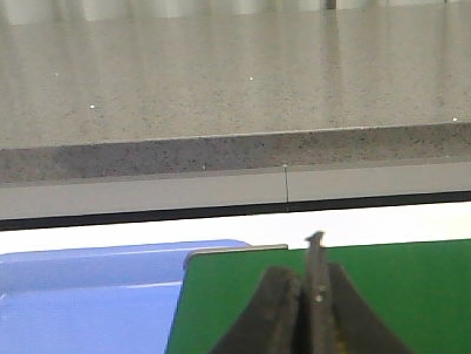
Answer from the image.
<question>how far forward must the claw go to be level with the blue tray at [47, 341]</question>
<answer>around 283 millimeters</answer>
<question>Would you say the blue tray is left or right of the gripper?</question>
<answer>left</answer>
<question>In the gripper's own frame, where vertically is the blue tray compared with the gripper's line of pointing?</question>
<answer>209 millimeters down</answer>
